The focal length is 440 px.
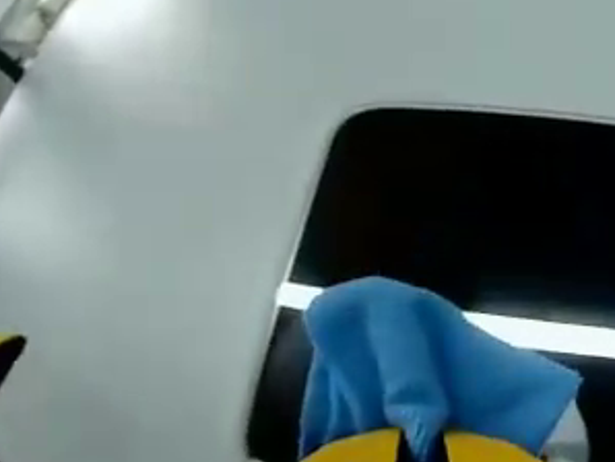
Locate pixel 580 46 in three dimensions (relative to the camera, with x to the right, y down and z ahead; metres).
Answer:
(0.119, -0.086, 0.155)

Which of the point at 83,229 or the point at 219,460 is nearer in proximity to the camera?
the point at 219,460

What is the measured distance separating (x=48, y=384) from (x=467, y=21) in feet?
1.033

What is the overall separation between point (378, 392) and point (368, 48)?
6.61 inches

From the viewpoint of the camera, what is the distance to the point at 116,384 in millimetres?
198

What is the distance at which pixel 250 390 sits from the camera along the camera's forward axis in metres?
0.159

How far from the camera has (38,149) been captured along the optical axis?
1.179ft

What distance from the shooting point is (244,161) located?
0.697 ft

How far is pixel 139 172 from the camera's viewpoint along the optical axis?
0.253 meters

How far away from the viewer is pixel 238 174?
21.1 centimetres

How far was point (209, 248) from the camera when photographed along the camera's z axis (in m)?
0.200

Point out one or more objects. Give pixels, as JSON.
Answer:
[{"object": "dark glass", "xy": [605, 229]}]

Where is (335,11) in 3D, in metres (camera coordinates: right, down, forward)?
(0.011, -0.129, 0.234)

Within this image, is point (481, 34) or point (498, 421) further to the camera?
point (481, 34)

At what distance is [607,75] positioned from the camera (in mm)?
145

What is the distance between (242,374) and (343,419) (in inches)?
2.38

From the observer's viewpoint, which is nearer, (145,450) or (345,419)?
(345,419)

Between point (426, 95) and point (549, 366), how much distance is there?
0.412 feet
